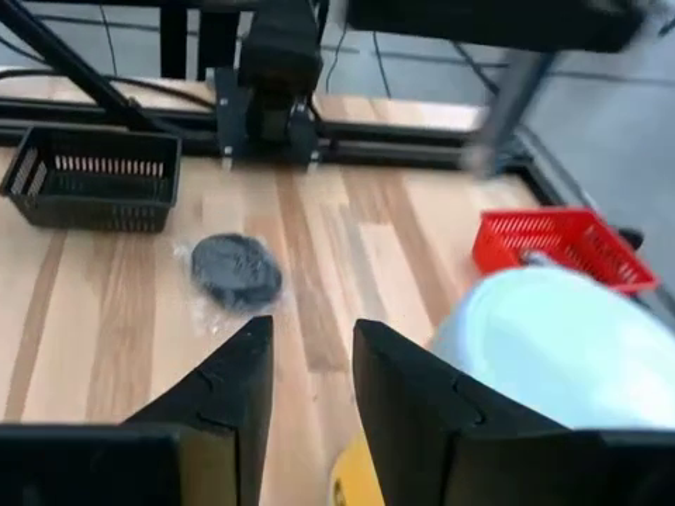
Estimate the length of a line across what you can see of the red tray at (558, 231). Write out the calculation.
Physical size: about 16.5 cm
Edge pixels: (478, 232), (636, 255)
Size in pixels = sqrt((636 - 478)^2 + (255 - 232)^2) = 160 px
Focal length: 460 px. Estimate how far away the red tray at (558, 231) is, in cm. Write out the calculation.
Depth = focal length * physical size / size in pixels = 460 * 16.5 / 160 = 47.4 cm
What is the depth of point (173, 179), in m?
0.448
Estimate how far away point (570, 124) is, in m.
2.772
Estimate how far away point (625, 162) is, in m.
2.577
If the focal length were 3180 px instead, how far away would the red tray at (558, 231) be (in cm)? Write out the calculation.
Depth = focal length * physical size / size in pixels = 3180 * 16.5 / 160 = 327.9 cm
